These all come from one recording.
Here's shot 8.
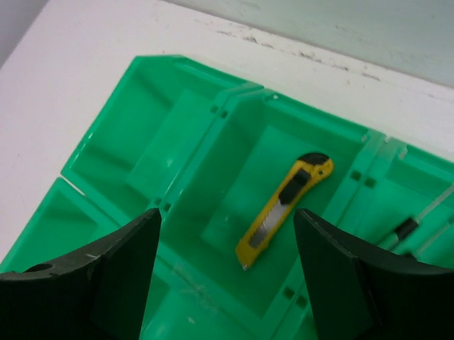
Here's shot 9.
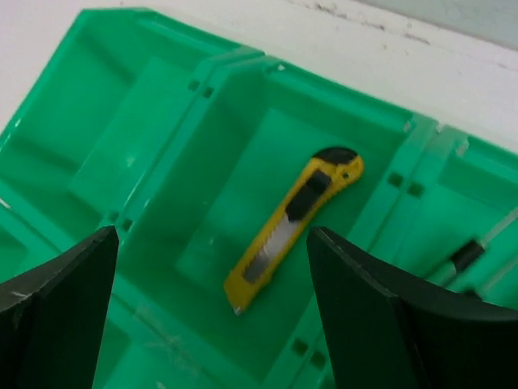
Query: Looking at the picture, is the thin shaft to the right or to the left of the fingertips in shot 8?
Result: Right
